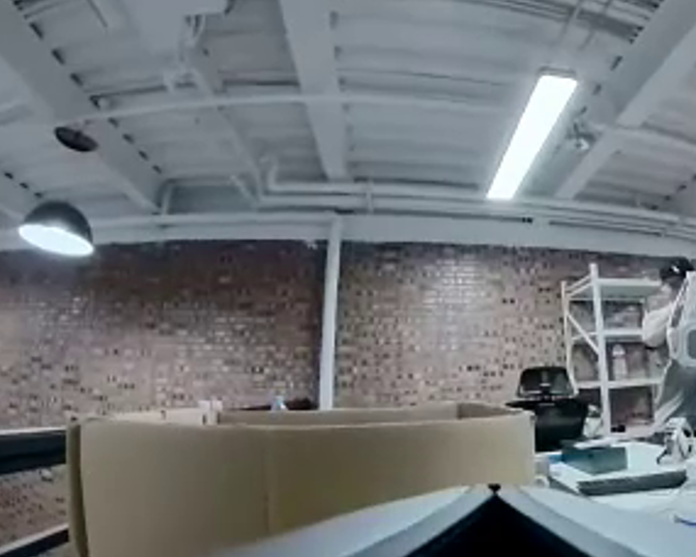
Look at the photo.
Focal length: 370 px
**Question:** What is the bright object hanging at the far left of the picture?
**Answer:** A dome-shaped pendant lamp

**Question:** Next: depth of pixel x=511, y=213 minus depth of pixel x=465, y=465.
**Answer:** It's 2.83m deeper.

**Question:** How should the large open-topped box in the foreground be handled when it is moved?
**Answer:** Support it from beneath with both hands.

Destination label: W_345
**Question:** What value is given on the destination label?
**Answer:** The destination label gives the value W_345.

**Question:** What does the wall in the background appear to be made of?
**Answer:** Brick

